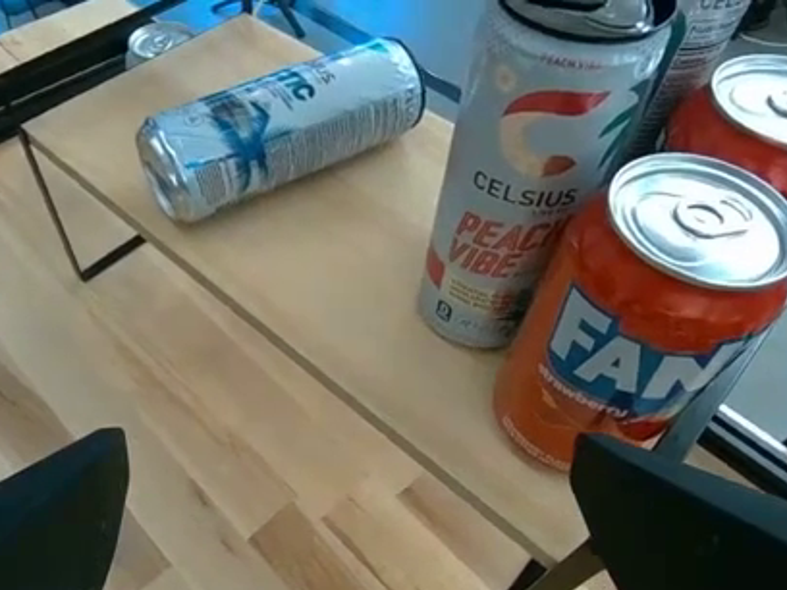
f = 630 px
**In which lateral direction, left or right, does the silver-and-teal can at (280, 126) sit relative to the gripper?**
left

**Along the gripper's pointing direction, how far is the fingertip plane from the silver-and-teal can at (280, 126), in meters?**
0.245

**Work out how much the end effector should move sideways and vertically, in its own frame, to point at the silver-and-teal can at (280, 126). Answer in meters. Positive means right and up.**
(-0.025, 0.049)

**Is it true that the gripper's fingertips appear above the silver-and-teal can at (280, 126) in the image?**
no

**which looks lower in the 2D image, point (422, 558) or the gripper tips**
point (422, 558)

